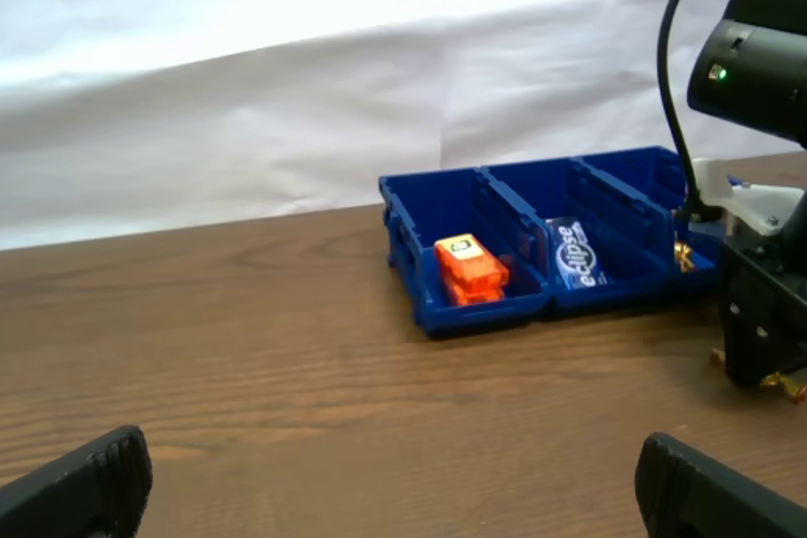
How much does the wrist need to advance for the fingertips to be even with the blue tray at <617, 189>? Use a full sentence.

Along the gripper's pointing direction, the blue tray at <617, 189> lies ahead of the fingertips by 36.1 cm.

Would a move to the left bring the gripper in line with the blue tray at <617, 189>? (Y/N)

N.

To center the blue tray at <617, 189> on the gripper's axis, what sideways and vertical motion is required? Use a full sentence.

The alignment correction needed for the blue tray at <617, 189> in the gripper's own frame is 17.8 cm to the right and 5.3 cm down.

